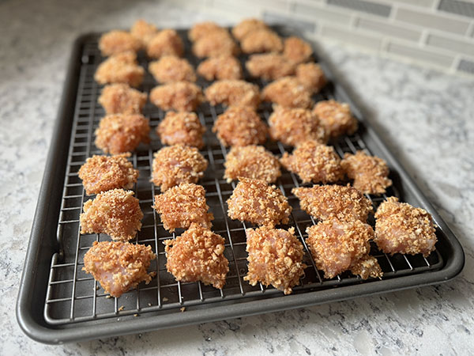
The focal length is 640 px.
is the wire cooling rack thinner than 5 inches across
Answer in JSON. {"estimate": false}
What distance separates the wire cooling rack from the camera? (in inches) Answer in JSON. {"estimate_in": 18.3}
